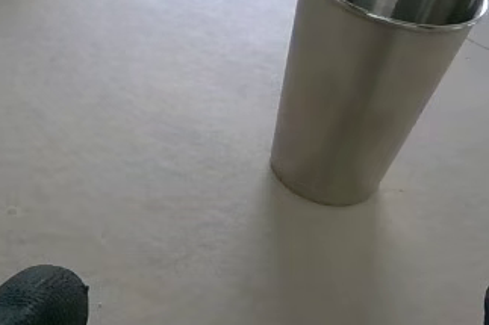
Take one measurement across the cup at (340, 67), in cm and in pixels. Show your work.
Actual size: about 5.1 cm
Edges: (286, 59), (439, 82)
Apparent size = sqrt((439 - 286)^2 + (82 - 59)^2) = 155 px
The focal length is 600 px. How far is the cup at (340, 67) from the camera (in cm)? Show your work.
Depth = focal length * actual size / apparent size = 600 * 5.1 / 155 = 19.7 cm
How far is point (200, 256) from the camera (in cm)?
19.9
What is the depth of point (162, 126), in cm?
24.1
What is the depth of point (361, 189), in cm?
22.2
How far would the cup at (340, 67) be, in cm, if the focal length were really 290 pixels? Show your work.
Depth = focal length * actual size / apparent size = 290 * 5.1 / 155 = 9.5 cm
